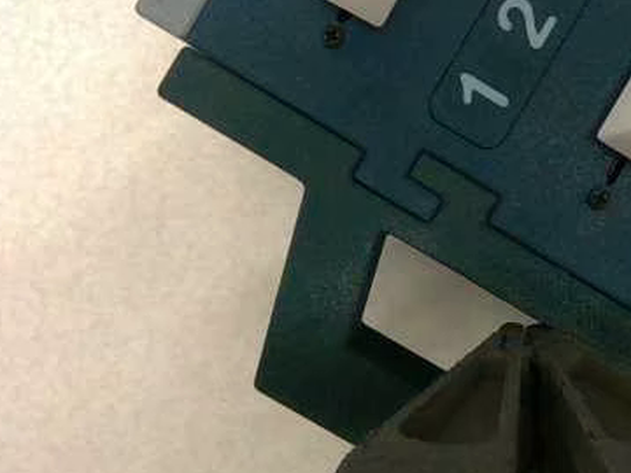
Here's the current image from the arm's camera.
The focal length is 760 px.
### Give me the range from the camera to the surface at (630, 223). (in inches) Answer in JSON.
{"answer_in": 5.4}

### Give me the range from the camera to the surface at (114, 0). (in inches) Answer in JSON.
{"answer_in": 9.5}

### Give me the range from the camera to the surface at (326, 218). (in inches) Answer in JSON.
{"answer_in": 5.7}

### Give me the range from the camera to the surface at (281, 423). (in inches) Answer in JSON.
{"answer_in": 9.5}

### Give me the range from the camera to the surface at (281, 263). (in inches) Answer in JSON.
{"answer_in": 9.4}

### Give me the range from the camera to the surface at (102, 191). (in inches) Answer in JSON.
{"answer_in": 9.7}

